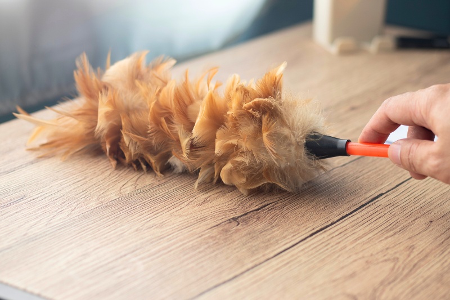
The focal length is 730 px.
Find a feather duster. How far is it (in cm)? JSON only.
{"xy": [186, 124], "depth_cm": 77.0}
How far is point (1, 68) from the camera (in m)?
1.064
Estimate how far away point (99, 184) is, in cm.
79.3
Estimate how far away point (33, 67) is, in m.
1.094
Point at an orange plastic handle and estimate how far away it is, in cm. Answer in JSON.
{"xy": [367, 149], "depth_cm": 71.8}
